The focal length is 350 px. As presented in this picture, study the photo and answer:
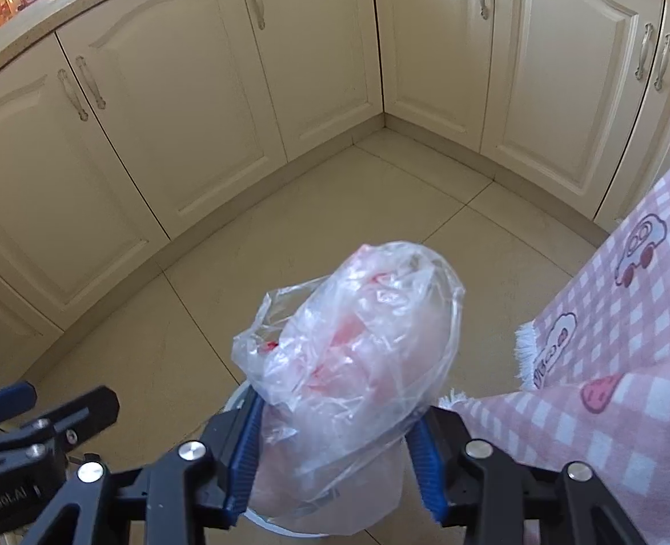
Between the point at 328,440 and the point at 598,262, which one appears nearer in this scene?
the point at 328,440

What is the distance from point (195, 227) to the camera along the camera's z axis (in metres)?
0.974

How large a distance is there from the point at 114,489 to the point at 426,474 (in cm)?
7.7

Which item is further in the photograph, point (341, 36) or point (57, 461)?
point (341, 36)

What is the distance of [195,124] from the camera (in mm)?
784

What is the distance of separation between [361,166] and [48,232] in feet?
3.142

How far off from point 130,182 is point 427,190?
83.8 centimetres

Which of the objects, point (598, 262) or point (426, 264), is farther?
point (598, 262)

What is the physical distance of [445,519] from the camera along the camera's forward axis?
6.0cm

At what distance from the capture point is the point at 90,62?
1.647 ft

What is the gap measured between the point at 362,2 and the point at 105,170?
865 mm

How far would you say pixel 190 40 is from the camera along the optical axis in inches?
24.77

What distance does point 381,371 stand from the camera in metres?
0.092

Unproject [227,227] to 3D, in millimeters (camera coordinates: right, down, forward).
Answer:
(-331, -140, 1045)

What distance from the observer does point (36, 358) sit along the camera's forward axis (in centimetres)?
75.1

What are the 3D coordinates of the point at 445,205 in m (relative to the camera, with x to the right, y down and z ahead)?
(0.325, -0.199, 0.992)

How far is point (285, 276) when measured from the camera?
906 mm
